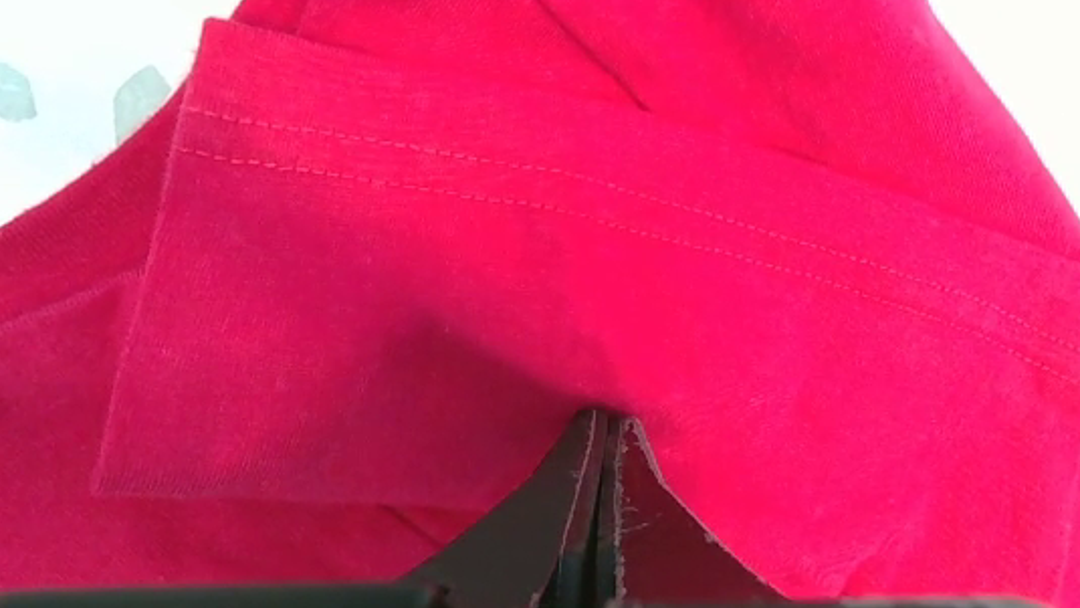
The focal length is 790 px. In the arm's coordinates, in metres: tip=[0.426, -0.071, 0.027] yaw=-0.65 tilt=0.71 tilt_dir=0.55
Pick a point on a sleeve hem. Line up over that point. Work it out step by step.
Sleeve hem: at (598, 186)
Spot straight below the gripper: (603, 428)
Gap right in the image ~ 0.001 m
Gap up in the image ~ 0.046 m
Image right, in the arm's axes = (cos(yaw), sin(yaw)) = (cos(-0.65), sin(-0.65)) = (0.796, -0.605)
Image up, in the arm's axes = (-sin(yaw), cos(yaw)) = (0.605, 0.796)
Move = gap right * image right + gap up * image up = 0.001 * (0.796, -0.605) + 0.046 * (0.605, 0.796) = (0.029, 0.036) m
Goal = tip + move = (0.426, -0.071) + (0.029, 0.036) = (0.455, -0.035) m
Length of the move = sqrt(0.029**2 + 0.036**2) = 0.046 m
Lined up before moving (within 0.02 m)? 0.046 >= 0.02, so no
